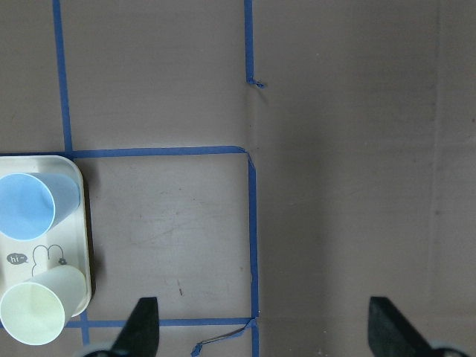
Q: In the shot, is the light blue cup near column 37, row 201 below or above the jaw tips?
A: above
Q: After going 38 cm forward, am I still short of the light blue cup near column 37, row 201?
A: no
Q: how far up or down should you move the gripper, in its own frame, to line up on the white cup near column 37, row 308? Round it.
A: 14 cm down
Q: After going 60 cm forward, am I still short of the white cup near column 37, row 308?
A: no
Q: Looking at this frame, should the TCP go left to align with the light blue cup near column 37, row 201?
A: yes
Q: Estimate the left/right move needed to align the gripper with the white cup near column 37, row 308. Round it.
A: 28 cm to the left
